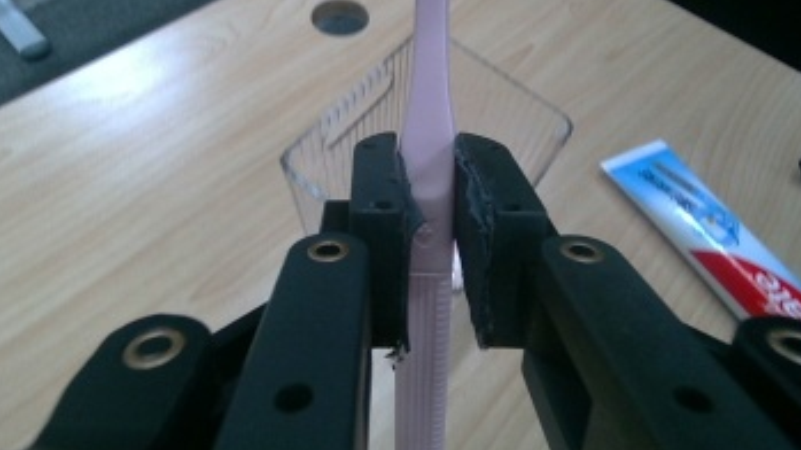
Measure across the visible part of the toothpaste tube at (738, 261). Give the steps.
Real size ≈ 3.8 cm
Edge pixels: (713, 287), (758, 242)
Size in the image = √((758 - 713)² + (287 - 242)²) = 64 px
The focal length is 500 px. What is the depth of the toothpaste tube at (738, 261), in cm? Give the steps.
Depth = focal length · real size / size in the image = 500 · 3.8 / 64 = 29.7 cm
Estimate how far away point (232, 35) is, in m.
0.402
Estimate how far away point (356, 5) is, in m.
0.435
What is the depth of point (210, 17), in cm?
41.1
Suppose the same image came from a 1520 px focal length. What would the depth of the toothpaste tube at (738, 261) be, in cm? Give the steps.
Depth = focal length · real size / size in the image = 1520 · 3.8 / 64 = 90.2 cm
